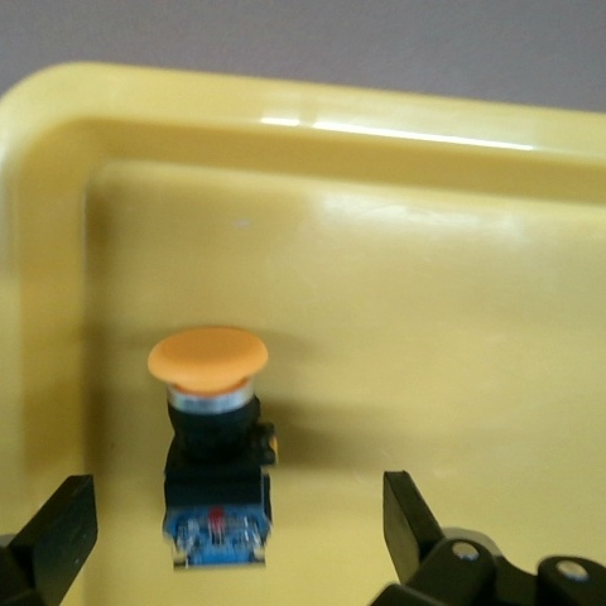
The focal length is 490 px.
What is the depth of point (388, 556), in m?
0.200
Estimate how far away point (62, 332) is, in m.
0.170
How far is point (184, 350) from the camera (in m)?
0.163
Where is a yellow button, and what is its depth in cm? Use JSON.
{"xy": [208, 356], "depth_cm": 15.9}
